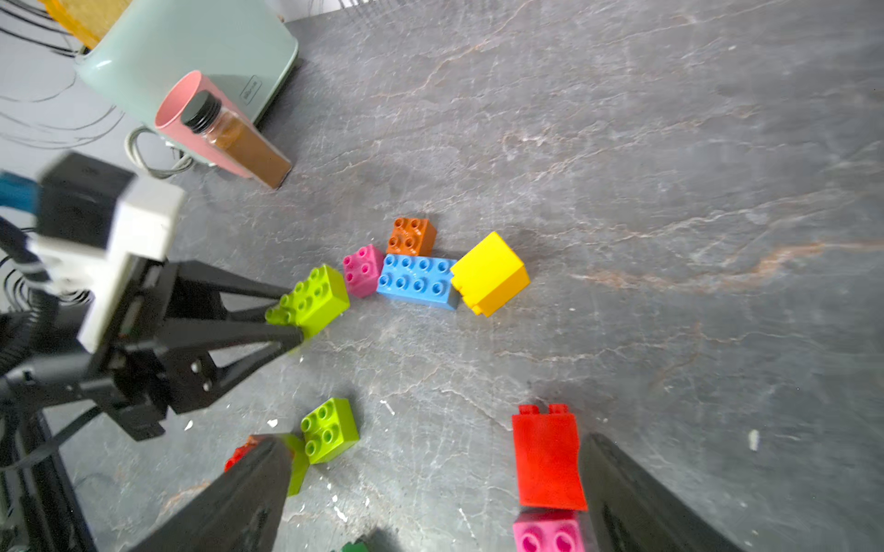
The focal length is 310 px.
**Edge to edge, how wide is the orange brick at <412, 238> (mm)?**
Close to 37 mm.

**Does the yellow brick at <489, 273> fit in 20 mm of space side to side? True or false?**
false

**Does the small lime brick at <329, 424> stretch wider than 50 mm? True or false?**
false

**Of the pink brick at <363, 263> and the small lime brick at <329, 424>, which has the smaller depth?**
Looks like the small lime brick.

